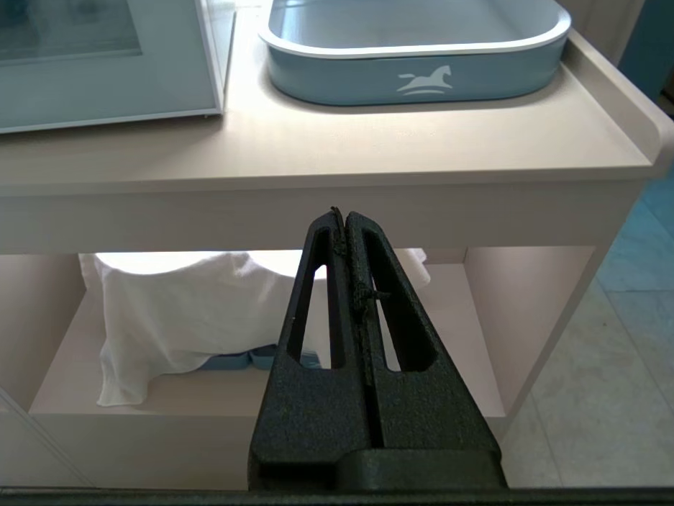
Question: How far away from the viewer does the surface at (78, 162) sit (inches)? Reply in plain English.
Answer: The estimated depth of the surface at (78, 162) from the camera is 17.3 inches.

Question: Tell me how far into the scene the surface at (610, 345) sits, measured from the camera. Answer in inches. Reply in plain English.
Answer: In this image, the depth of the surface at (610, 345) is roughly 54.0 inches.

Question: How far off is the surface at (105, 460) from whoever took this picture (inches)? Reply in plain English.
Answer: The surface at (105, 460) has a depth from the camera of 36.2 inches.

